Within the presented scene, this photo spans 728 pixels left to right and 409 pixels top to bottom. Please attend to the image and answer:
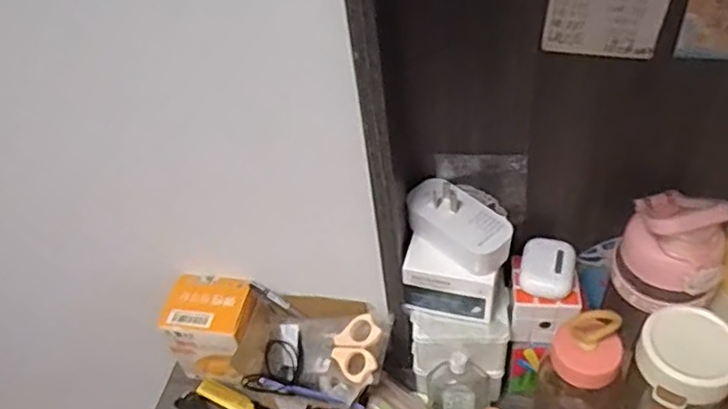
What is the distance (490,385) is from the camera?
0.591 meters

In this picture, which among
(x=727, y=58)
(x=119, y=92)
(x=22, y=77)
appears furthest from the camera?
(x=119, y=92)

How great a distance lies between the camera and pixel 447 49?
0.486 metres

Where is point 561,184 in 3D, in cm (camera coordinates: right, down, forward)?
(17.4, -1.7, 57.1)

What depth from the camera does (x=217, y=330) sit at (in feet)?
2.056

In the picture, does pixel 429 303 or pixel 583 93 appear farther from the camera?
pixel 429 303

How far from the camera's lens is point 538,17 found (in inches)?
17.70

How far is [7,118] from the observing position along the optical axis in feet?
3.437

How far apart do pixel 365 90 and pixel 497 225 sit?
17.1 centimetres

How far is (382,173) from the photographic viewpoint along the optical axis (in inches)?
19.09

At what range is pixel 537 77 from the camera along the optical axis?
0.483m

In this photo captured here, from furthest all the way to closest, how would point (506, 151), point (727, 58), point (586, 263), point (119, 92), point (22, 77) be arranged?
point (119, 92), point (22, 77), point (586, 263), point (506, 151), point (727, 58)

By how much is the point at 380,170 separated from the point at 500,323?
190 mm

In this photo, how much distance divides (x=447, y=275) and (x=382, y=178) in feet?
0.359

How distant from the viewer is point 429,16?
0.471 m

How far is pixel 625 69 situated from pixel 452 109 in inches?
5.16

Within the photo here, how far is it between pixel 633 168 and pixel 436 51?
186mm

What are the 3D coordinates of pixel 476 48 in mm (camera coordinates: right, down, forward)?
(83, -115, 479)

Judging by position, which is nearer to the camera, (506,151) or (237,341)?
(506,151)

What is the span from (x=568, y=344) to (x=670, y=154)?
0.555ft

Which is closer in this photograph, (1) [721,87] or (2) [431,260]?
(1) [721,87]

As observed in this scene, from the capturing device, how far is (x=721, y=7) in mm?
419

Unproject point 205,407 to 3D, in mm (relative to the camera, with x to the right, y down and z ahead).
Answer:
(-160, 206, 658)
